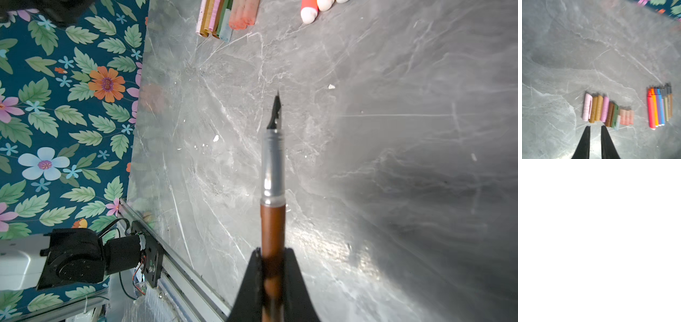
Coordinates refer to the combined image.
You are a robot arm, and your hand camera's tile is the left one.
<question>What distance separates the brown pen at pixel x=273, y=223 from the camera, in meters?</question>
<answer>Around 0.076 meters</answer>
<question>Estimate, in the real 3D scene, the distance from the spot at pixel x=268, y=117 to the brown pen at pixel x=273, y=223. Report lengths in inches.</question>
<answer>Around 5.6 inches</answer>
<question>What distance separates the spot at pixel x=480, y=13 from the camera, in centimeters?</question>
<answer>Around 10.3 centimeters</answer>
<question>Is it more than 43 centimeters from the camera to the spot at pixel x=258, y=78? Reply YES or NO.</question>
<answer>NO</answer>
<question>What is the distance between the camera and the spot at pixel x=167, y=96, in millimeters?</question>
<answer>Around 420 millimeters</answer>
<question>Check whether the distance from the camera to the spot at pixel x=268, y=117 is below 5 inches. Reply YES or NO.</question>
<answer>NO</answer>
